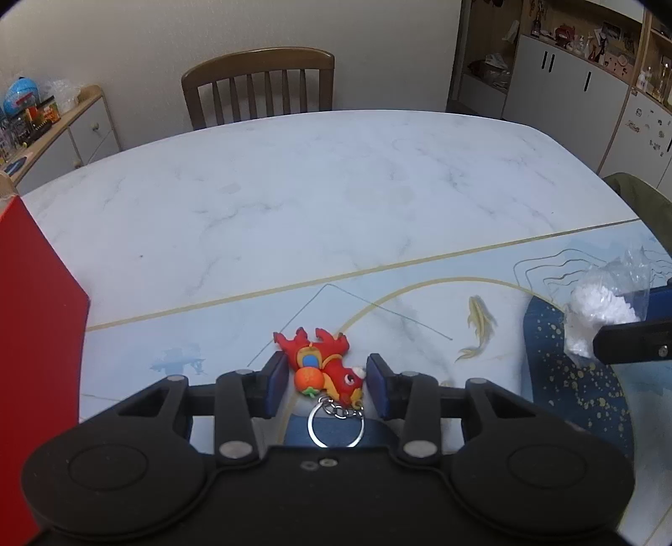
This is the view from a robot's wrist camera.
Prompt: What's the camera's distance to the red dragon keychain at x=324, y=366 in m?
Response: approx. 0.153 m

Prompt: What's the camera's distance to the point at x=509, y=220 in m?
Response: approx. 0.273 m

Prompt: What's the camera's distance to the point at x=581, y=195 in m?
Response: approx. 0.317 m

Prompt: What's the camera's distance to the point at x=463, y=188 in m?
Response: approx. 0.300 m

Prompt: What's the camera's distance to the point at x=294, y=410 in m?
Response: approx. 0.153 m

Prompt: What's the camera's distance to the point at x=457, y=104 in m?
Response: approx. 2.337 m

Prompt: What's the distance from my viewpoint to the point at x=191, y=317 in m?
Response: approx. 0.190 m

